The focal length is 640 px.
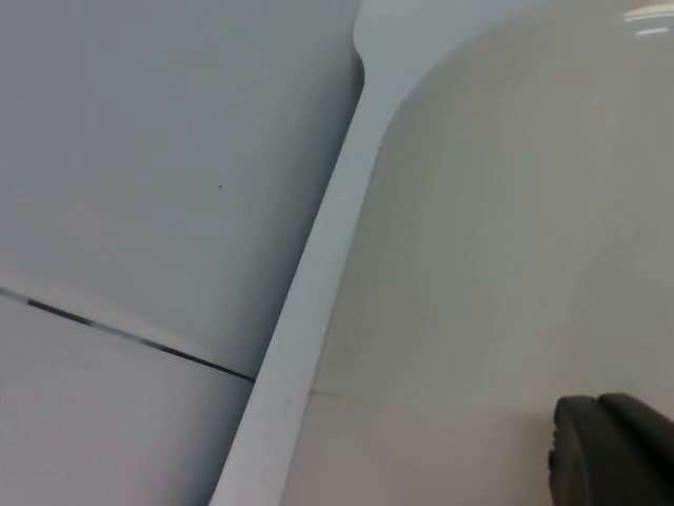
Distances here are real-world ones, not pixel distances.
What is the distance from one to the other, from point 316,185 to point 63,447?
0.279m

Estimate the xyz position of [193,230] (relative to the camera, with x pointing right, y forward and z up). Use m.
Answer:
(-0.091, 0.399, 0.021)

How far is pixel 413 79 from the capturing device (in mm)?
491

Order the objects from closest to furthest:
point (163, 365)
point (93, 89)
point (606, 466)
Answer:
point (606, 466) → point (93, 89) → point (163, 365)

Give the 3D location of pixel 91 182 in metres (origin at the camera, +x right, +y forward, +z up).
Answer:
(-0.124, 0.321, 0.040)

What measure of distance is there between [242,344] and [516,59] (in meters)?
0.284

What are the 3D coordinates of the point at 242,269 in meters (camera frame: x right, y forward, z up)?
(-0.070, 0.459, -0.003)

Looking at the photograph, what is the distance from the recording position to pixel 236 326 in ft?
1.530

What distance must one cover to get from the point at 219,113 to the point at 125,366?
16.1 cm

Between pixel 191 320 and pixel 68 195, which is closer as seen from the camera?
pixel 68 195

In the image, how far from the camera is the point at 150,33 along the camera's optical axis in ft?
1.094

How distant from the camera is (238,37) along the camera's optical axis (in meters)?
0.397

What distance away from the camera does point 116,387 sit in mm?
372

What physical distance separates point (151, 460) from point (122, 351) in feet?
0.280

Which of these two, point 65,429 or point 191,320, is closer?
point 65,429

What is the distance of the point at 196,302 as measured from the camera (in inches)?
16.44

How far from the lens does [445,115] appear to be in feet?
1.525

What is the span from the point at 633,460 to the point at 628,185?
1.015 ft

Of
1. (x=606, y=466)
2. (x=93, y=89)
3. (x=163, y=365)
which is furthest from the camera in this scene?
(x=163, y=365)

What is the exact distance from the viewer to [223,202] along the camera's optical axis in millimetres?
421

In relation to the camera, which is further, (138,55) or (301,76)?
(301,76)

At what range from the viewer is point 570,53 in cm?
44.3

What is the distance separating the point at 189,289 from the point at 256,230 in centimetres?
7.7
